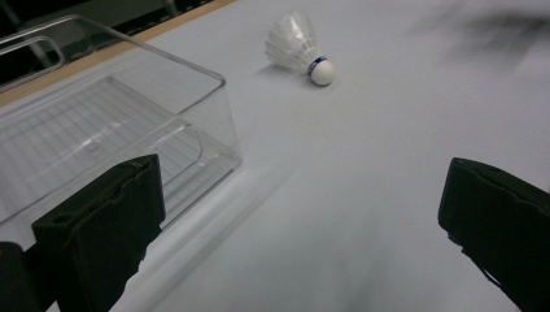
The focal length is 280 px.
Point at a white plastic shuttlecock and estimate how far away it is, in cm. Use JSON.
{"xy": [292, 51], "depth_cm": 30.4}
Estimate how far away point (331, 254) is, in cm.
17.9
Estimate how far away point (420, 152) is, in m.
0.231
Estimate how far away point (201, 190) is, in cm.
21.1
